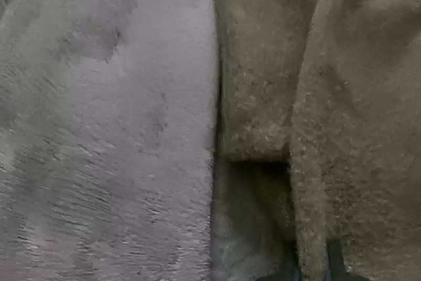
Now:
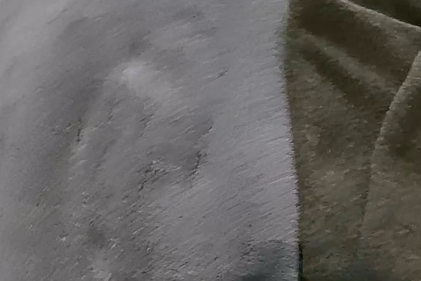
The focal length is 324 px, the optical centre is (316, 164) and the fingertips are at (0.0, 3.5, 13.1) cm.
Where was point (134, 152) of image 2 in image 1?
[56, 25]
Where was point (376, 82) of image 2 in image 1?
out of view
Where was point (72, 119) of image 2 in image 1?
out of view
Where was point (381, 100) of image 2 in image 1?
out of view
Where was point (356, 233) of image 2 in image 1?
[285, 102]
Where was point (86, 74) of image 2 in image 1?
out of view
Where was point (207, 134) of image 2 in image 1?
[132, 11]
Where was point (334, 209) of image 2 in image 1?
[260, 79]
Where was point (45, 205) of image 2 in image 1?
out of view
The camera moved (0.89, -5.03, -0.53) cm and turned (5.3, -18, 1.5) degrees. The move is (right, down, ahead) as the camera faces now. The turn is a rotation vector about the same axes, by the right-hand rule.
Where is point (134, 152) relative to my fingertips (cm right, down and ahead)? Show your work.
In image 1: (56, 25)
Lens distortion: too large to triangulate
Estimated depth ≈ 16.6 cm
Right of the camera ≈ -10.5 cm
Down from the camera ≈ -0.7 cm
From the fingertips = (right, down, depth) - fingertips = (-10.5, -0.7, 16.6) - (0.0, 3.5, 13.1) = (-10.5, -4.2, 3.5) cm
Between the fingers? no
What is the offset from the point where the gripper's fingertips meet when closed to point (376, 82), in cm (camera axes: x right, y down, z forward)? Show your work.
In image 1: out of view, so can't triangulate
Estimated depth ≈ 17.6 cm
Right of the camera ≈ 3.3 cm
Down from the camera ≈ -4.6 cm
From the fingertips = (right, down, depth) - fingertips = (3.3, -4.6, 17.6) - (0.0, 3.5, 13.1) = (3.3, -8.1, 4.5) cm
Between the fingers? no
